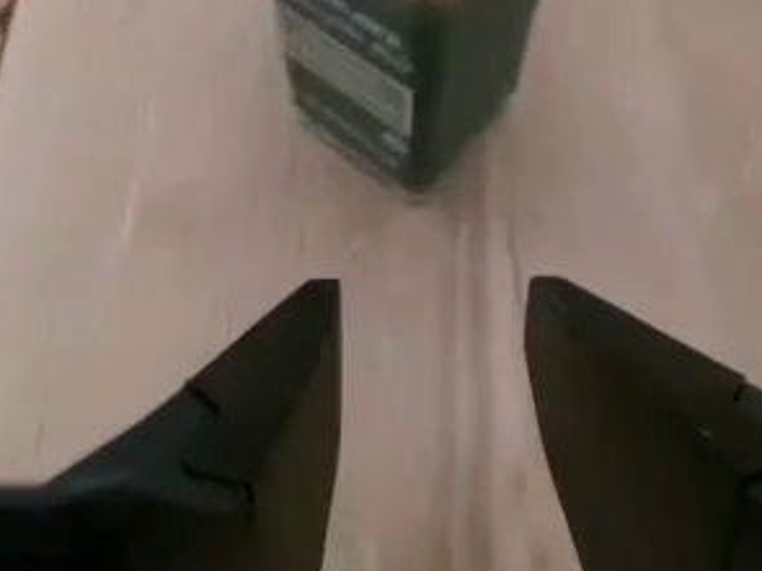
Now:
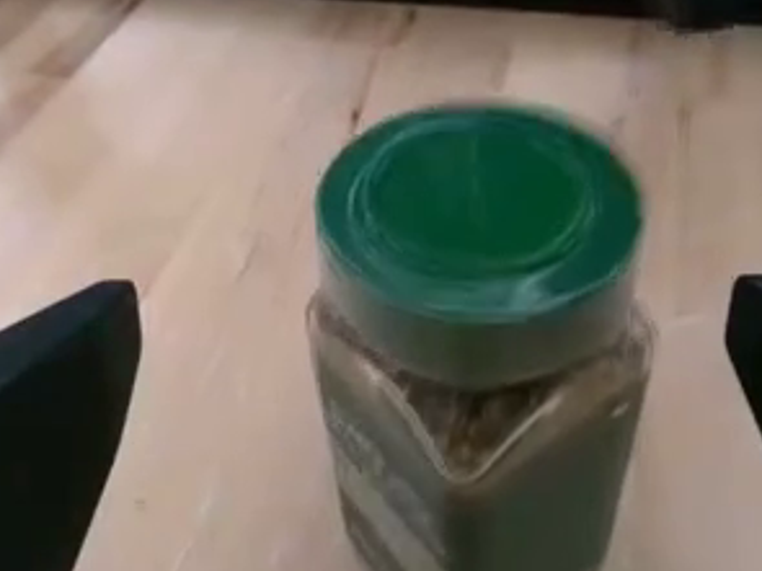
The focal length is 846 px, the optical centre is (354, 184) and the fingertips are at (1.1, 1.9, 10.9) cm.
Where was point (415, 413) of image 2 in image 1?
out of view
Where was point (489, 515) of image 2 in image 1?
[448, 22]
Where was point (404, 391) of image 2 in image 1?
out of view
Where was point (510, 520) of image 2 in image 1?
[462, 27]
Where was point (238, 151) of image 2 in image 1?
out of view
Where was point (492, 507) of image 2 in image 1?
[450, 15]
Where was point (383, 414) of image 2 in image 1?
out of view
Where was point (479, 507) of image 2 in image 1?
[442, 15]
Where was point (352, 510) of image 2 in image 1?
[304, 77]
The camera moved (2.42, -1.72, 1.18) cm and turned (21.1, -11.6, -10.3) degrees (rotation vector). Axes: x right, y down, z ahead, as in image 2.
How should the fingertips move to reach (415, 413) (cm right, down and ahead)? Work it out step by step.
Same point in image 1: out of view, so can't triangulate
Estimated depth ≈ 11.4 cm
Right of the camera = (x - centre x) × depth / focal length = (415 - 354) × 11.4 / 846 = 0.8 cm
Down from the camera = (y - centre y) × depth / focal length = (413 - 184) × 11.4 / 846 = 3.1 cm
Offset = (right, down, depth) - fingertips = (0.8, 3.1, 11.4) - (1.1, 1.9, 10.9) = (-0.3, 1.2, 0.5) cm
Between the fingers? maybe
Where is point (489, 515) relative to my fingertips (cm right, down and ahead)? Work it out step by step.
Same point in image 1: (448, 22)
Lens distortion: small
Without the rotation = (448, 22) rotated by (-21.1, 11.6, 10.3) degrees = (630, 373)
Disparity in y = 373 - 515 = -142 px
Pixels from centre = 373 - 184 = 189 px
Depth = (focal length × move down - pixels from centre × move ahead) / disparity = (846 × (-1.72) - 189 × 1.18) / (-142) = (-1455.12 - 223.02) / (-142) = -1678.14 / (-142) = 11.8 cm
Right of the camera = (x - centre x) × depth / focal length = (489 - 354) × 11.8 / 846 = 1.9 cm
Down from the camera = (y - centre y) × depth / focal length = (515 - 184) × 11.8 / 846 = 4.6 cm
Offset = (right, down, depth) - fingertips = (1.9, 4.6, 11.8) - (1.1, 1.9, 10.9) = (0.8, 2.7, 0.9) cm
Between the fingers? no
